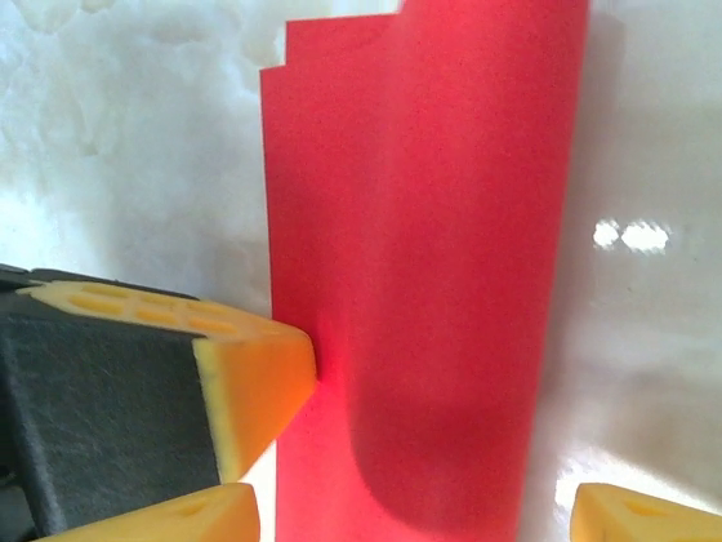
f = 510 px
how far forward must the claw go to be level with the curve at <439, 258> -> Around 1.8 centimeters forward.
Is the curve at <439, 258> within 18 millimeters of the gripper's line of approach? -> no
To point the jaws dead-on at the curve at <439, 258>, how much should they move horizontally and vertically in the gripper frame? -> It's 0.4 centimeters right and 4.2 centimeters up.
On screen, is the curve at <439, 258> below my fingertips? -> No.
